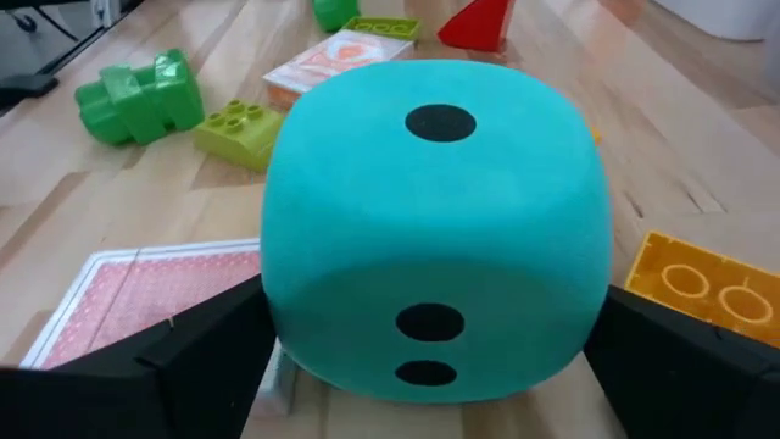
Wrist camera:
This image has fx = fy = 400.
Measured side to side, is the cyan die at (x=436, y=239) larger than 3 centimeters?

Yes.

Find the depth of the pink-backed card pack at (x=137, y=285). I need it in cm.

15.0 centimeters.

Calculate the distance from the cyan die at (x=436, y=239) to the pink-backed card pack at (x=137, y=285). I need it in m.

0.136 meters.

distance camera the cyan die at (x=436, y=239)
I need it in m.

0.065 meters.

